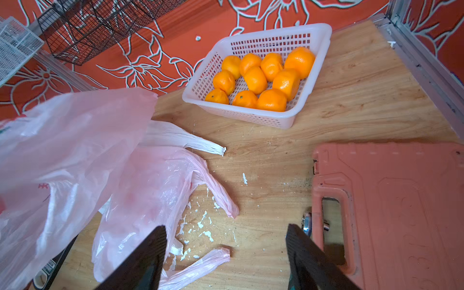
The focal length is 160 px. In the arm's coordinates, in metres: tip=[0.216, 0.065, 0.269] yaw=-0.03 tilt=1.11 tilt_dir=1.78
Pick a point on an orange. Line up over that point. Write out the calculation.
Orange: pixel (300, 58)
Where the gripper would land: (289, 251)
Offset right in the picture: about 0.109 m
Offset up in the picture: about 0.376 m
Picture right, in the arm's axes = (cos(yaw), sin(yaw)) = (cos(-0.03), sin(-0.03)) = (1.000, -0.030)
Picture up, in the arm's axes = (-sin(yaw), cos(yaw)) = (0.030, 1.000)
Move = offset right * picture right + offset up * picture up = 0.109 * (1.000, -0.030) + 0.376 * (0.030, 1.000) = (0.120, 0.373) m
Goal = tip + move = (0.216, 0.065) + (0.120, 0.373) = (0.336, 0.438) m
Distance to move = sqrt(0.120^2 + 0.373^2) = 0.392 m
Lined up before moving (within 0.02 m)? 0.392 >= 0.02, so no
